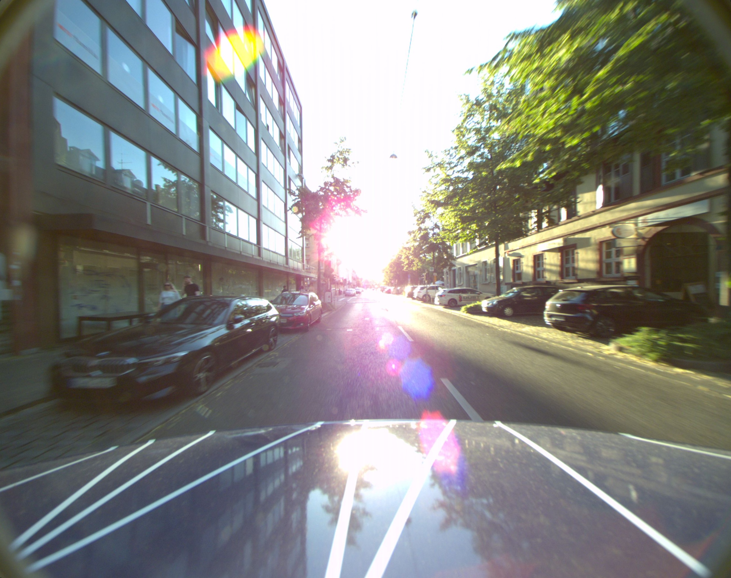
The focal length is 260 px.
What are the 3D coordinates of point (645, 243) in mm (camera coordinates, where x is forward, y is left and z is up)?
(11363, -12315, 2113)

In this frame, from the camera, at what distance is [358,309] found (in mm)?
20479

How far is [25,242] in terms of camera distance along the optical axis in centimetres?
561

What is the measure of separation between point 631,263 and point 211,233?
19865 mm

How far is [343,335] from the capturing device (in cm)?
943

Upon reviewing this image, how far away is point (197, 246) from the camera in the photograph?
936 cm

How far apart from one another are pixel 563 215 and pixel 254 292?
800 inches

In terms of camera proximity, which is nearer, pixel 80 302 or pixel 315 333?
pixel 80 302

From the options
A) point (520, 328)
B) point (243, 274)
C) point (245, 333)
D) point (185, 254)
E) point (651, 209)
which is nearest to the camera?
point (245, 333)

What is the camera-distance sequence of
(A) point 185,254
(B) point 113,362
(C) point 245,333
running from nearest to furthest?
(B) point 113,362 → (C) point 245,333 → (A) point 185,254

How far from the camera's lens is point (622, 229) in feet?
38.3

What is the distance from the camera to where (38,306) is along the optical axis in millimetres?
5879

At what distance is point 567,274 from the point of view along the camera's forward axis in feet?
53.3

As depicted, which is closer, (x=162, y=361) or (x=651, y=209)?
(x=162, y=361)

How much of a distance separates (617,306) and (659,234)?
7049 mm

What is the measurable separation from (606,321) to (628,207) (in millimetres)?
8700

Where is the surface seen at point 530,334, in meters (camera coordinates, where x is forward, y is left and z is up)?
(8.86, -5.63, -1.47)

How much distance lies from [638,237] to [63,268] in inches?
812

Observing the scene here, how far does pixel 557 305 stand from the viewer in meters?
8.01

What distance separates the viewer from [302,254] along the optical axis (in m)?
30.0

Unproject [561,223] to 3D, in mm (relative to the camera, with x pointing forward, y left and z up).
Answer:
(16315, -12348, 4327)

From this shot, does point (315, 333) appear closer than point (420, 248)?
Yes

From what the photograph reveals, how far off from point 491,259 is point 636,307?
19670 millimetres
